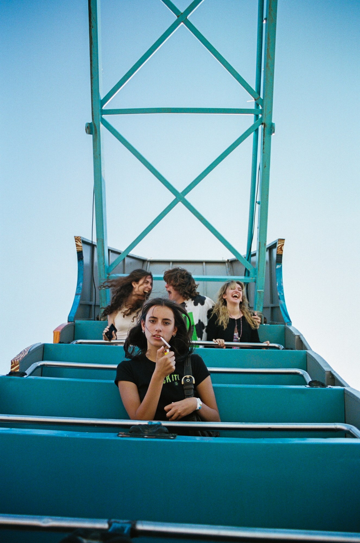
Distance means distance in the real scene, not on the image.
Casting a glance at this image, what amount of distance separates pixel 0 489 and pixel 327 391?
132 cm

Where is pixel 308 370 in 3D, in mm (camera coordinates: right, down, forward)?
(803, 618, 2441)

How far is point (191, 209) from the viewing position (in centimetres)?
429

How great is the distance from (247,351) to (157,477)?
4.79ft

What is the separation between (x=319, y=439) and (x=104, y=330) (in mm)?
2354

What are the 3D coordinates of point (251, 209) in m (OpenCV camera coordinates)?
(0.94, -0.81, 5.07)

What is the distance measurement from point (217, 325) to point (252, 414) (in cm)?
154

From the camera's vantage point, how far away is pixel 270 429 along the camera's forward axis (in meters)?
1.32

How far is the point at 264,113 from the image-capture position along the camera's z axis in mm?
4281

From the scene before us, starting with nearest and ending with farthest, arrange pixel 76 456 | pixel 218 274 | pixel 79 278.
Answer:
pixel 76 456, pixel 79 278, pixel 218 274

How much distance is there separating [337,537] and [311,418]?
3.19 ft

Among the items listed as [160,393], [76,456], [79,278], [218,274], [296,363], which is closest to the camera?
[76,456]

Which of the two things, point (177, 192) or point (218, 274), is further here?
point (218, 274)

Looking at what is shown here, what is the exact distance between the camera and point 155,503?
1.07 meters

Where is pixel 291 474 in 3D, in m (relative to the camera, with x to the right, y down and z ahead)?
(0.31, 0.57, 1.09)

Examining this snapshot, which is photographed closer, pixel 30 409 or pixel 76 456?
pixel 76 456

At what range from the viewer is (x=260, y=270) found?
4.37 meters

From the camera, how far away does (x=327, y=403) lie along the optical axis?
171cm

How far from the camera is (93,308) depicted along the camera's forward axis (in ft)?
16.1

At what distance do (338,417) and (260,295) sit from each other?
2.69 metres

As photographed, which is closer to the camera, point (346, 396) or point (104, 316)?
point (346, 396)

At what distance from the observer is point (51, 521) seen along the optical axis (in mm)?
823

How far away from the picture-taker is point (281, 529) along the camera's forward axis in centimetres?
81
